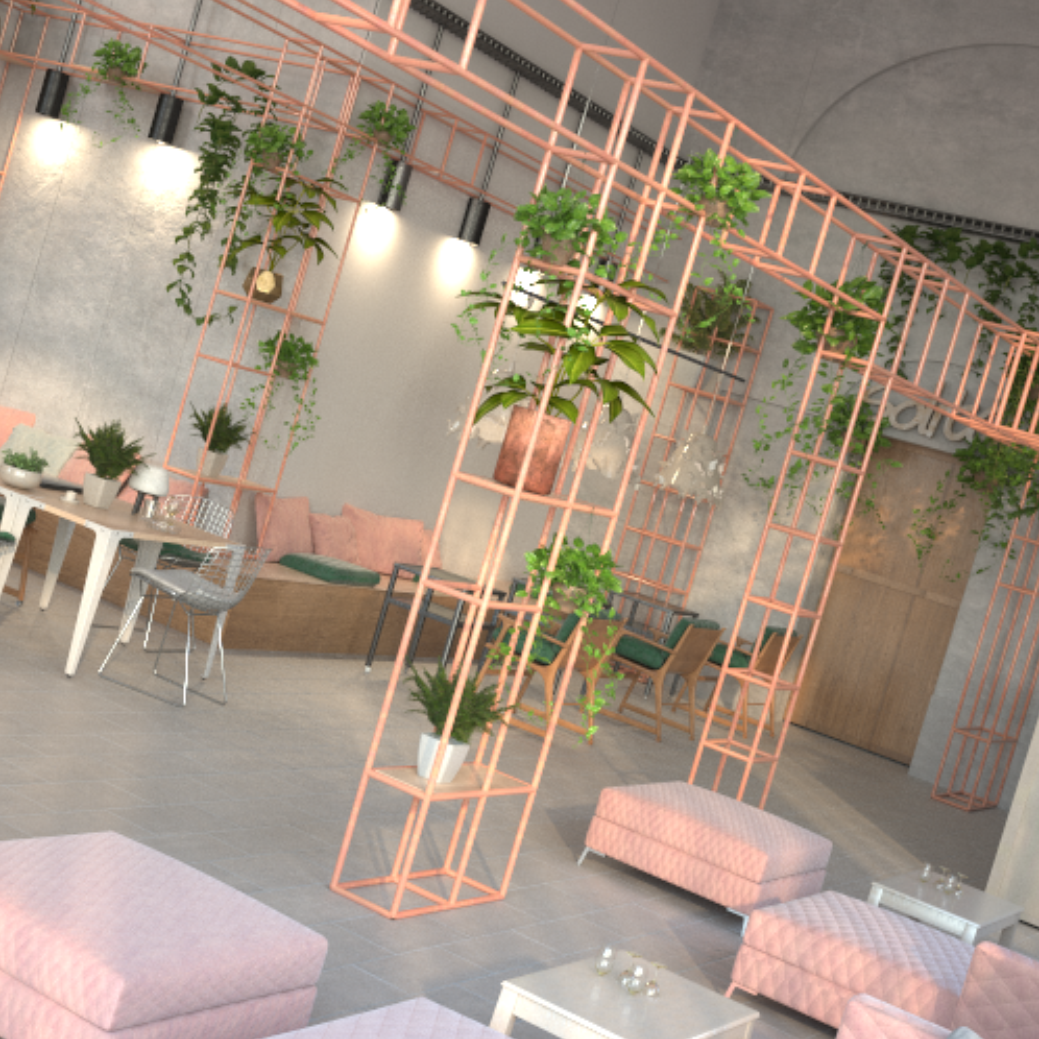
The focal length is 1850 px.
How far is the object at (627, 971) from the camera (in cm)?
576.9
